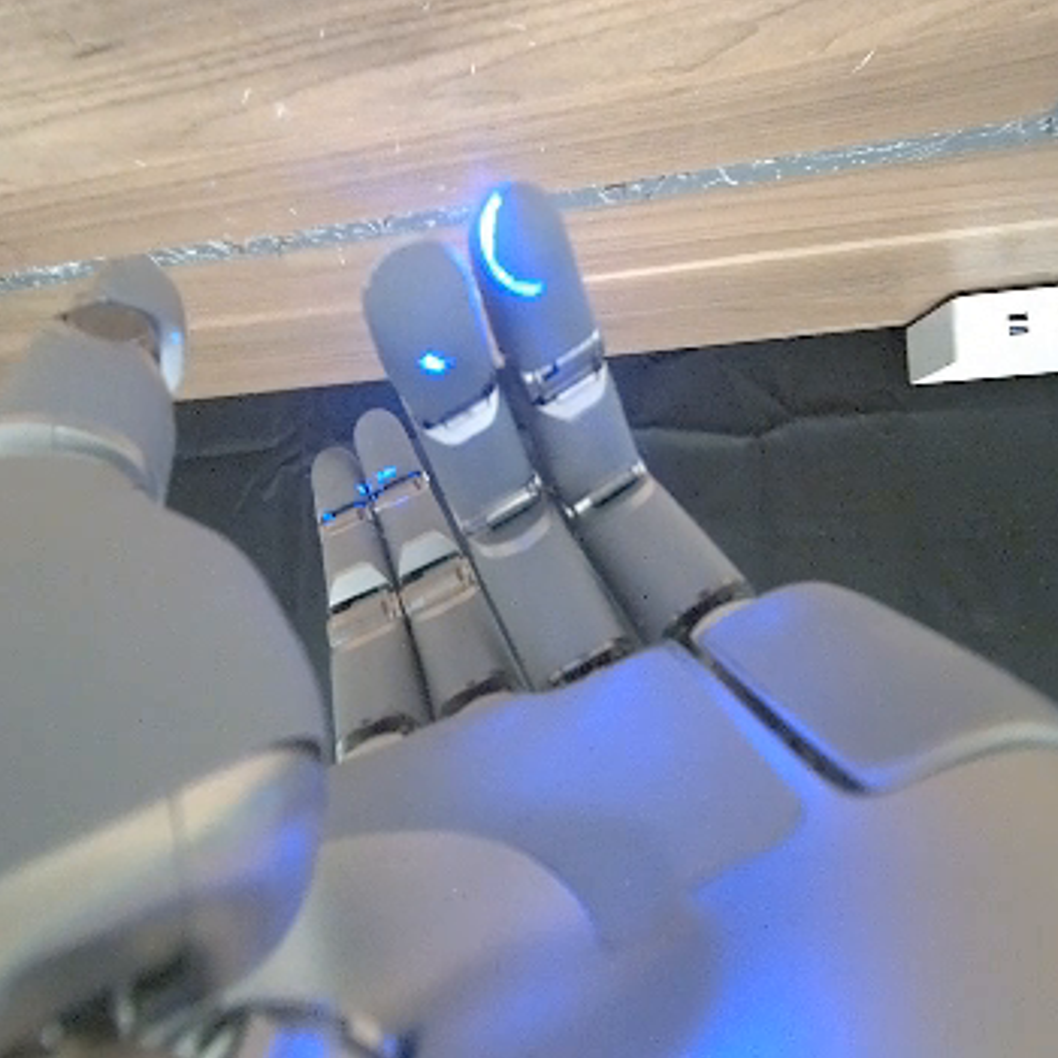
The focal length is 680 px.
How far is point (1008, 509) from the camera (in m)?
0.509
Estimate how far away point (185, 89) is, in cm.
23.4
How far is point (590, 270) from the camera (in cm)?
39.8
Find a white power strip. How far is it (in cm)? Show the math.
Pixel: (1050, 321)
Edge pixels: (1040, 289), (1049, 374)
Apparent size = sqrt((1049 - 1040)^2 + (374 - 289)^2) = 85 px
True size ≈ 6.1 cm
Distance from the camera = focal length * true size / apparent size = 680 * 6.1 / 85 = 48.8 cm
